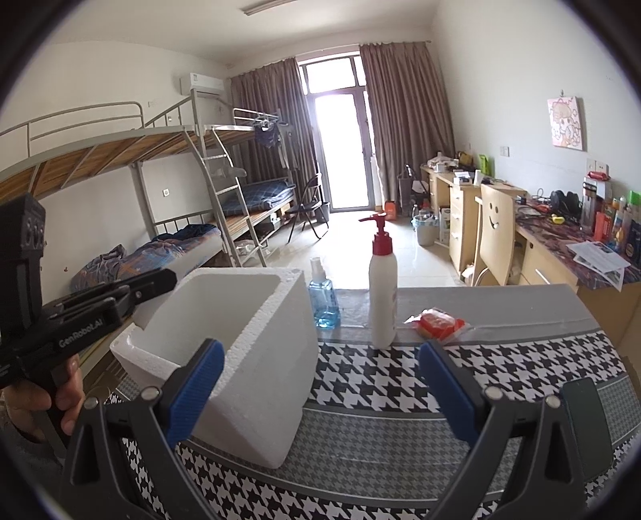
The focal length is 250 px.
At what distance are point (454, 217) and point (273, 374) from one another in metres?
1.94

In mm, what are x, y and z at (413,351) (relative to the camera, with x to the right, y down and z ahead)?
(137, 118, 334)

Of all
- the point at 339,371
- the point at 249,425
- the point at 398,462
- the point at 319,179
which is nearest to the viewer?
the point at 249,425

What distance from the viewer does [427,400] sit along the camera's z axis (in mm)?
255

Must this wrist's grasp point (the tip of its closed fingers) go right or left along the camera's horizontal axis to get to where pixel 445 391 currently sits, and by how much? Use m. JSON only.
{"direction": "right", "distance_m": 0.047}

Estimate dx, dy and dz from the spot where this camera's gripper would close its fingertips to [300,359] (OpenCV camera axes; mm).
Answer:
(-25, 63, 137)

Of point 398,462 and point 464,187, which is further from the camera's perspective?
point 464,187

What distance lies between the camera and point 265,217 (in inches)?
112.63

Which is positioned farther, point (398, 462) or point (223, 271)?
point (223, 271)

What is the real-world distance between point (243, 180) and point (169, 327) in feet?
13.26

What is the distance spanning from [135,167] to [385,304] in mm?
2767

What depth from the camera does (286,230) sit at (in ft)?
11.27

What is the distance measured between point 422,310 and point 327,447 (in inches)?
11.11

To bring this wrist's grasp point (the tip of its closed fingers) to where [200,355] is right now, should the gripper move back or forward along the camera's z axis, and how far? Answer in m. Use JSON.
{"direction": "back", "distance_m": 0.039}

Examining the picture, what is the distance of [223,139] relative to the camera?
94.15 inches

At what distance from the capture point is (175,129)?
1.34m

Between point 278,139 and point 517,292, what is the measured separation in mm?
2995

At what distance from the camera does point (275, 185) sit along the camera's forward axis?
345.8 centimetres

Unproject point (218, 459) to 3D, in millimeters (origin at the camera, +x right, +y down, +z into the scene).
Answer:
(-124, 228, 213)

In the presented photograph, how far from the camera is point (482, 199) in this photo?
1.01m

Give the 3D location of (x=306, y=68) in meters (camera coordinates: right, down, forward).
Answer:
(-0.229, -3.238, 2.886)

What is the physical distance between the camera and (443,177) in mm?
1844

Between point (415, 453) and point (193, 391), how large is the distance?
0.25 m

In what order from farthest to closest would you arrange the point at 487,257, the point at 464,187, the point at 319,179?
1. the point at 319,179
2. the point at 464,187
3. the point at 487,257

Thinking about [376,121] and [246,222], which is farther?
[376,121]

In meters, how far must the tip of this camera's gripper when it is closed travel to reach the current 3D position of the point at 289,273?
0.14

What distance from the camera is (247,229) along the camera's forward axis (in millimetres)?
2346
